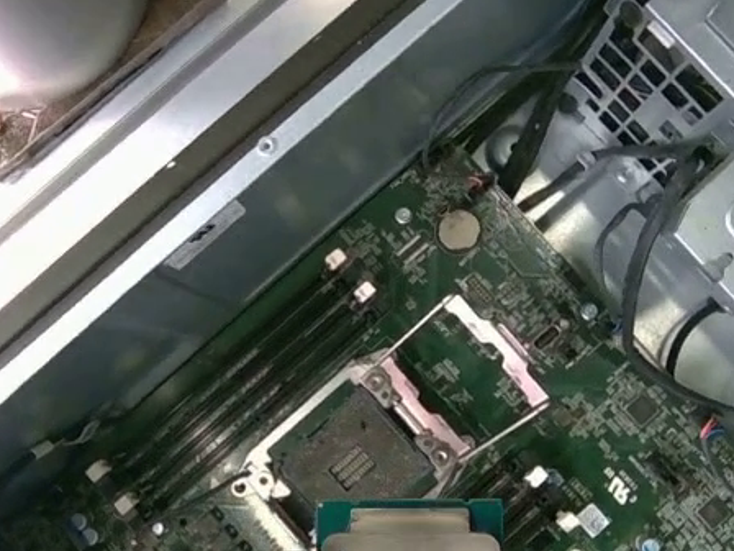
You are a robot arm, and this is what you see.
Check which of pixel (x=123, y=459) and pixel (x=156, y=13) is farther from the camera. Tell me briefly.
Of pixel (x=123, y=459) and pixel (x=156, y=13), the more remote from the camera is pixel (x=156, y=13).

So how far away from us is pixel (x=415, y=256) in this picture, in inches? Tell me briefly.
Along the camera's viewing axis, pixel (x=415, y=256) is 12.5 inches out.

ok so pixel (x=597, y=437) and pixel (x=126, y=241), which one is further away from the camera in this shot
Tell me briefly.
Of pixel (x=597, y=437) and pixel (x=126, y=241), the one sitting further away is pixel (x=597, y=437).

What is the distance between the camera and pixel (x=356, y=473), in inches? Tell me briefly.
Along the camera's viewing axis, pixel (x=356, y=473) is 11.9 inches out.

Kindly provide the distance between pixel (x=415, y=256) and pixel (x=156, y=13). (Unit: inches) Tell me briefly.
The distance of pixel (x=415, y=256) from pixel (x=156, y=13) is about 7.4 inches.

What is the direct line distance between pixel (x=123, y=459) and pixel (x=222, y=341), in inches? Tell me briefly.
Taking depth into account, pixel (x=123, y=459) and pixel (x=222, y=341) are 2.8 inches apart.

What is the depth value of pixel (x=222, y=341), in inches? Tell me briefly.
From the viewpoint of this photo, pixel (x=222, y=341) is 12.3 inches away.

